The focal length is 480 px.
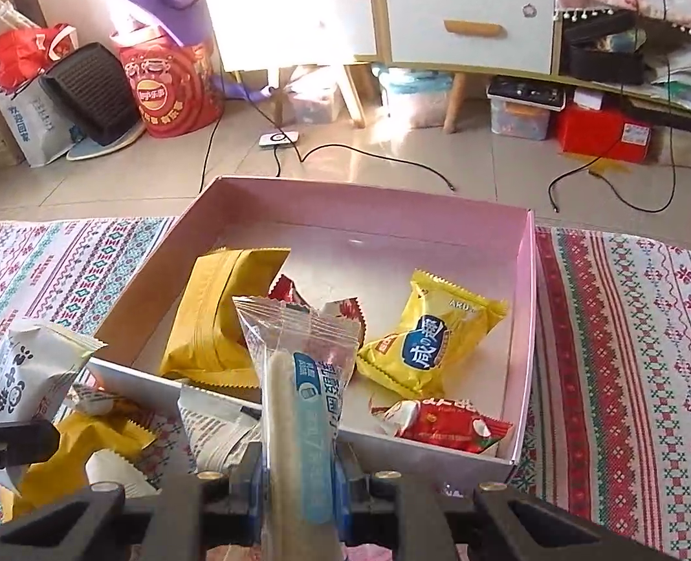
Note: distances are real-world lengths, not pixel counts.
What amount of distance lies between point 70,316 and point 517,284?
0.355m

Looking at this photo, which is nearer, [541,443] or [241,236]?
[541,443]

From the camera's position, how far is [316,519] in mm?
110

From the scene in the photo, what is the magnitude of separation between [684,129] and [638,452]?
108.0cm

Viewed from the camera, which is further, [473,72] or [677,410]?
[473,72]

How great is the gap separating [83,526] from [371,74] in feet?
4.198

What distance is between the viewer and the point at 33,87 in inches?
45.87

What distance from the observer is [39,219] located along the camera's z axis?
3.671 ft

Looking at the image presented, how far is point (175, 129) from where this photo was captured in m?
1.298

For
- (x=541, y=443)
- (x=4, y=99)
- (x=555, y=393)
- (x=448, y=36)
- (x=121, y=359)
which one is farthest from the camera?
(x=4, y=99)

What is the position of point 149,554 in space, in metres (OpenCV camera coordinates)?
(-0.029, 0.040, 0.058)

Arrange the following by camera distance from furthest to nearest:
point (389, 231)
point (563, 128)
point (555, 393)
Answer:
1. point (563, 128)
2. point (389, 231)
3. point (555, 393)

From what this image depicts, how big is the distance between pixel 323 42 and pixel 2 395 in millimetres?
1069

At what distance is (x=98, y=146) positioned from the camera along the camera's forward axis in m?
1.322

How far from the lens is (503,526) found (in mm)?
70

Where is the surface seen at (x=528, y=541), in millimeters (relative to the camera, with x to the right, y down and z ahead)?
(30, 40, 64)

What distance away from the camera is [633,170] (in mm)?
1021

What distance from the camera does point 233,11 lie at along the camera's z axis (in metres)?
0.999

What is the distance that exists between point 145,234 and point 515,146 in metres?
0.959

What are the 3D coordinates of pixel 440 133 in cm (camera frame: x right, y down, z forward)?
(24.2, -37.4, 116.5)

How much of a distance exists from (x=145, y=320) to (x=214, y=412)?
12.8 cm

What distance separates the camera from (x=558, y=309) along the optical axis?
1.040 ft

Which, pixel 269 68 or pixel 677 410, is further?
pixel 269 68
